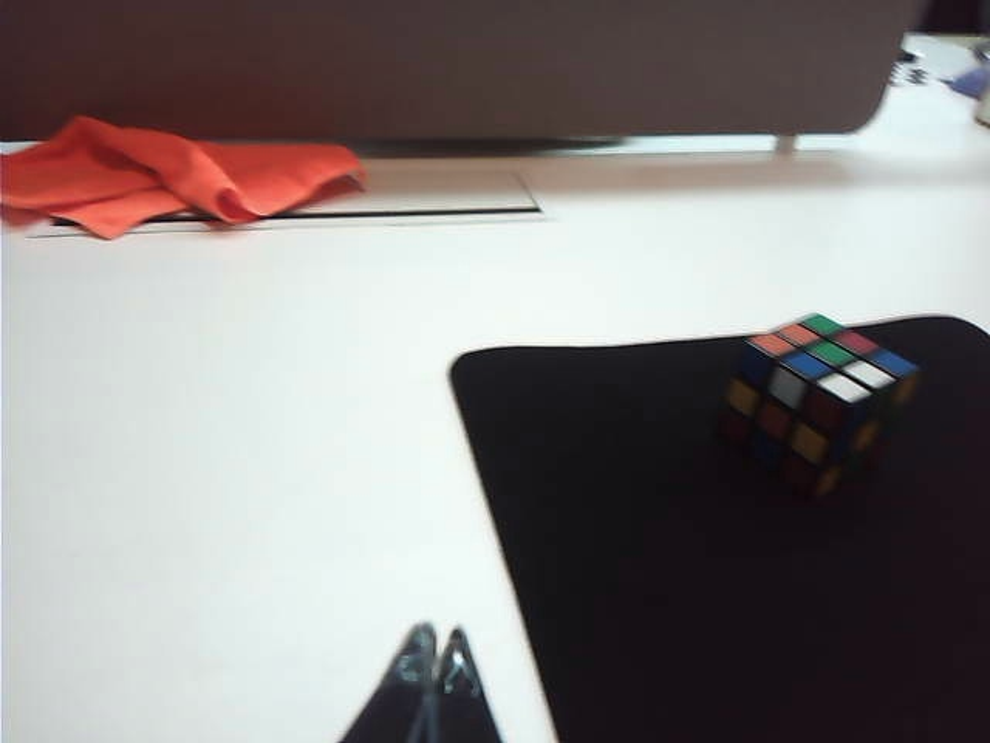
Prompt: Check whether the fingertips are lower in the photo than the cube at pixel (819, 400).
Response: yes

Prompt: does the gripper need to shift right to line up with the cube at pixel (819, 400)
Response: yes

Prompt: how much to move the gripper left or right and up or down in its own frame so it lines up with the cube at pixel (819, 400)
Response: 14.3 centimeters right / 8.0 centimeters down

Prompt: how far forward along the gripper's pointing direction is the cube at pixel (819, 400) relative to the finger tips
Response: 20.0 centimeters

